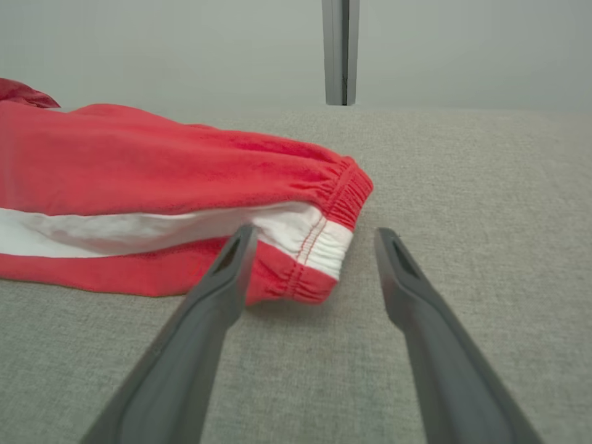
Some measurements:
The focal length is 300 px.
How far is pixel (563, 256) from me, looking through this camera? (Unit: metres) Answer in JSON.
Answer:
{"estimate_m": 0.157}
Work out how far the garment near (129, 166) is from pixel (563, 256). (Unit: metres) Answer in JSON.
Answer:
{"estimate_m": 0.249}
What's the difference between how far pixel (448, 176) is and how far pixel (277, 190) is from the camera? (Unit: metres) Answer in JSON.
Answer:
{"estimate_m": 0.091}
